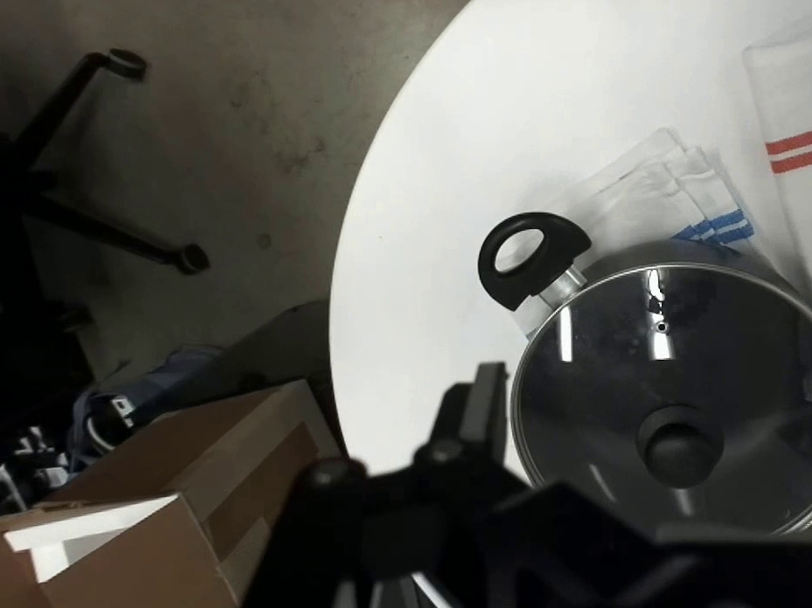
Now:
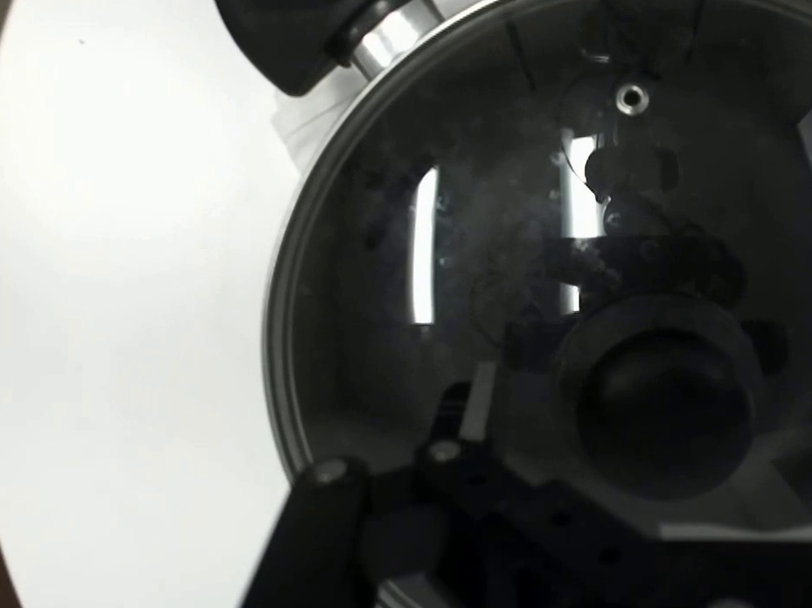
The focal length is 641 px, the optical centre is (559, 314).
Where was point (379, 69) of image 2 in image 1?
[554, 305]
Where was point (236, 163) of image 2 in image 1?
[465, 292]
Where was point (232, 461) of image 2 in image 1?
hidden
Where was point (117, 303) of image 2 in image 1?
[410, 363]
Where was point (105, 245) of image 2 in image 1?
[402, 335]
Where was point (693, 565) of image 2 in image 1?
on the gripper
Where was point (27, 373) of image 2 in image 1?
[368, 397]
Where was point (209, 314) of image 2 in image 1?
[457, 366]
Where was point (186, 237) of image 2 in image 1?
[442, 329]
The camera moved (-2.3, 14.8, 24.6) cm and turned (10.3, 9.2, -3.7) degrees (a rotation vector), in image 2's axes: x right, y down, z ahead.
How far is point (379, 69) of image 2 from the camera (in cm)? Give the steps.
Same point in image 1: (554, 305)
Lens distortion: small
With the camera's turn undone = (554, 305) rotated by (-10.3, -9.2, 3.7) degrees = (446, 418)
Shift in y = 418 - 69 = 349 px
Pixels from centre = 418 - 314 = 104 px
Depth = (focal length · move down - pixels from centre · move ahead) / shift = (641 · 14.8 - 104 · 24.6) / 349 = (9486.8 - 2558.4) / 349 = 6928.4 / 349 = 19.9 cm
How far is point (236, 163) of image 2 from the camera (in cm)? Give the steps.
Same point in image 1: (465, 292)
Lens distortion: small
With the camera's turn undone = (465, 292) rotated by (-10.3, -9.2, 3.7) degrees = (353, 400)
Shift in y = 400 - 163 = 237 px
Pixels from centre = 400 - 314 = 86 px
Depth = (focal length · move down - pixels from centre · move ahead) / shift = (641 · 14.8 - 86 · 24.6) / 237 = (9486.8 - 2115.6) / 237 = 7371.2 / 237 = 31.1 cm
